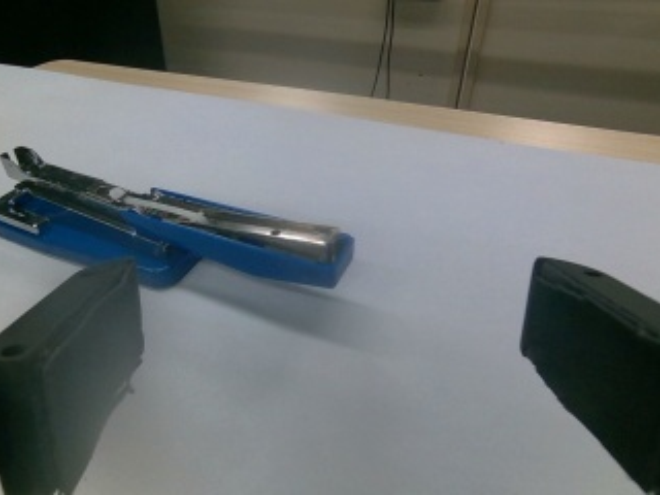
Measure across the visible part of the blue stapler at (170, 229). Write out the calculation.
Actual size ≈ 4.6 cm
Edge pixels: (156, 285), (179, 195)
Size in pixels = √((179 − 156)² + (285 − 195)²) = 93 px
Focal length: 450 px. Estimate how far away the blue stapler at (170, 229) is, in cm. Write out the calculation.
Distance from the camera = focal length × actual size ÷ size in pixels = 450 × 4.6 ÷ 93 = 22.3 cm
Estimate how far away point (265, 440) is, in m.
0.158
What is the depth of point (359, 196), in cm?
27.6
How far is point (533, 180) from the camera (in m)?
0.282
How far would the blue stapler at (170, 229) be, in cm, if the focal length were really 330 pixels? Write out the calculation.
Distance from the camera = focal length × actual size ÷ size in pixels = 330 × 4.6 ÷ 93 = 16.3 cm
